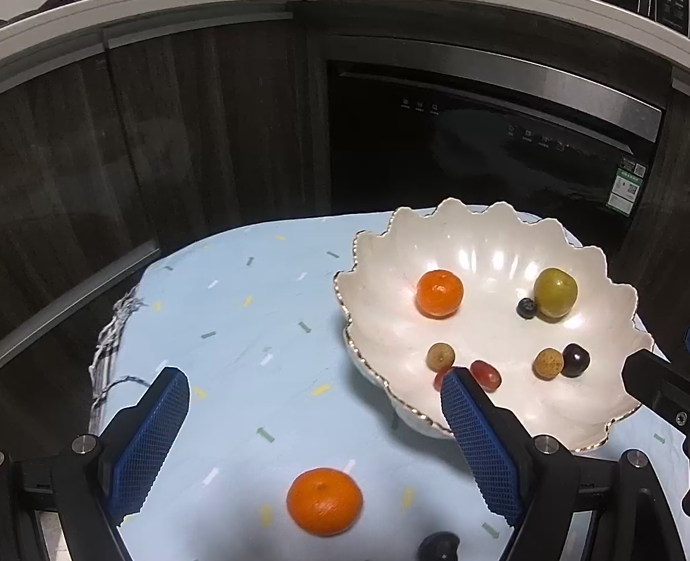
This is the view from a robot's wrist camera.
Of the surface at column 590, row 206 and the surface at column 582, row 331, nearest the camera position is the surface at column 582, row 331.
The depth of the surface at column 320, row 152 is 73.1 centimetres.
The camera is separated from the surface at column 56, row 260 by 38.1 centimetres.
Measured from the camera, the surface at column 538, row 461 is 6.8 centimetres away.
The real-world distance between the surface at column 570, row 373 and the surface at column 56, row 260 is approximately 62.4 centimetres.
